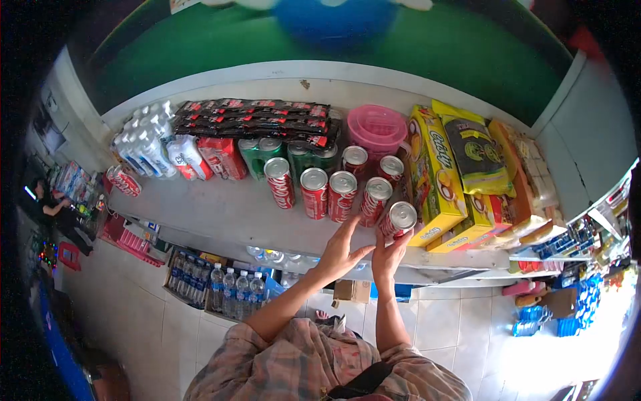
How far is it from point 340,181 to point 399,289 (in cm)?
100.0

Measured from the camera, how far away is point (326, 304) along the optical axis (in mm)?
1246

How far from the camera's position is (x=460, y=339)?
1.191 metres

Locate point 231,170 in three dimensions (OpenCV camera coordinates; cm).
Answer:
(-26.6, -11.8, 49.4)

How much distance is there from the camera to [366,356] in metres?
0.261

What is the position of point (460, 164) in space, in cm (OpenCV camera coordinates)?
(25.5, -9.9, 33.6)

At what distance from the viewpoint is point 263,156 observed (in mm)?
453

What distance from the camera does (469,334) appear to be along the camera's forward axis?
1.203m

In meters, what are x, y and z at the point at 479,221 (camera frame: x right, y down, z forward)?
(0.277, 0.012, 0.309)

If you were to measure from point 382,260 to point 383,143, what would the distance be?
263 mm

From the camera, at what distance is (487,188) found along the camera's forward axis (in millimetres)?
311

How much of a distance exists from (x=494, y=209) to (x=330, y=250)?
349 mm

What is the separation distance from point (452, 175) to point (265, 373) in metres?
0.455

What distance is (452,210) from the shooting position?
1.036 feet

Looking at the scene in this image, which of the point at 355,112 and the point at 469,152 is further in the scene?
the point at 355,112

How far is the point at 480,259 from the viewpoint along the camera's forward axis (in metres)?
0.482

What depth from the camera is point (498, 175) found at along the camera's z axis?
1.019ft

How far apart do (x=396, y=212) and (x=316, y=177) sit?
17.0cm

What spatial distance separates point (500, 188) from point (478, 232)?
0.107 meters
